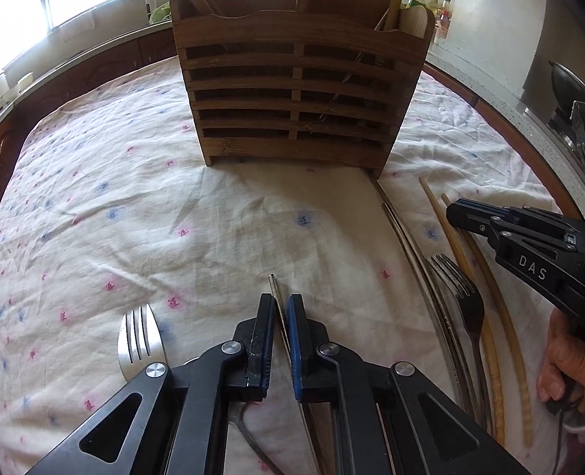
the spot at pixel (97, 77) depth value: 0.631 m.
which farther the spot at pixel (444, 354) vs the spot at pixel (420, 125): The spot at pixel (420, 125).
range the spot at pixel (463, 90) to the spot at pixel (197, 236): 0.595 m.
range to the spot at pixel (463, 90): 0.373 m.
